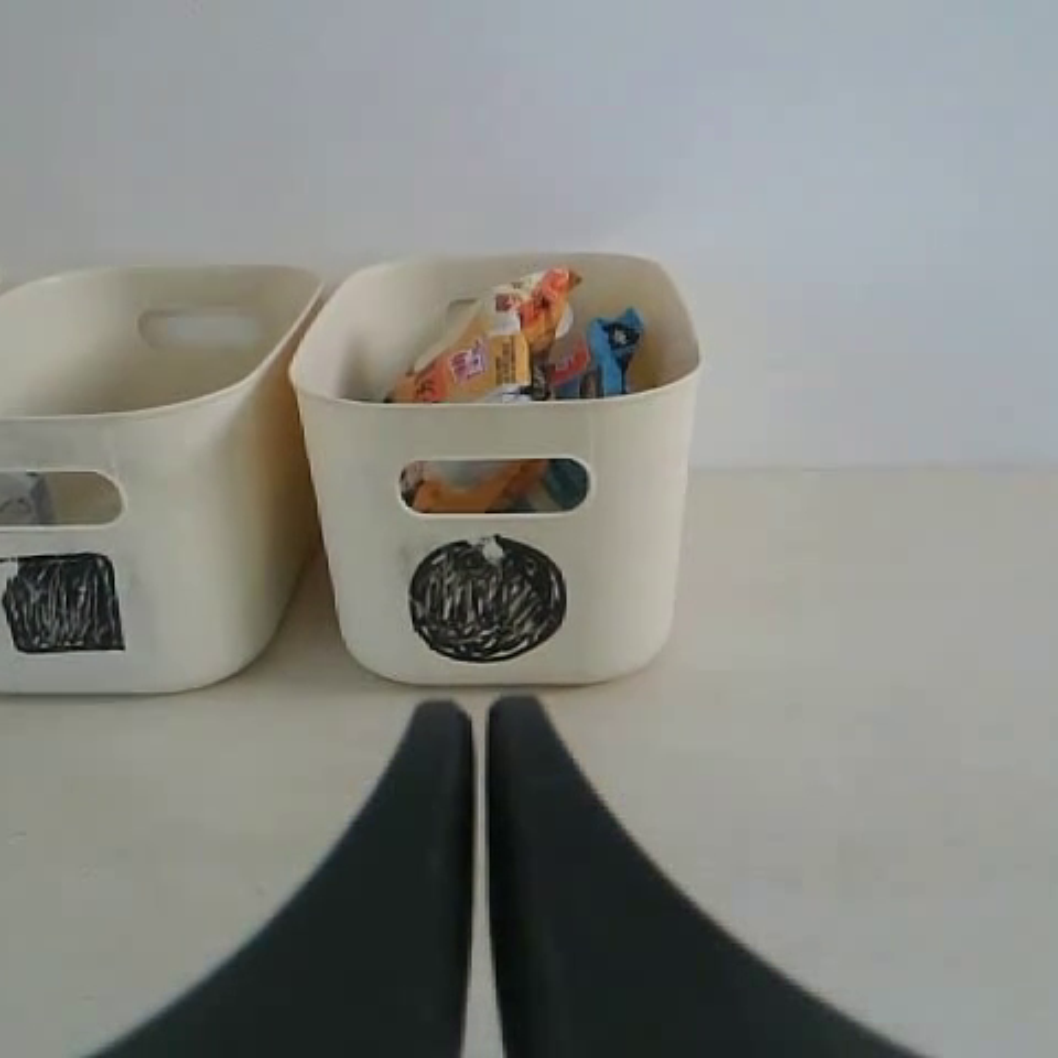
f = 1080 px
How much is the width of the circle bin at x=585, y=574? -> approx. 15.7 centimeters
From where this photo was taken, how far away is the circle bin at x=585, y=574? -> approx. 45.9 centimeters
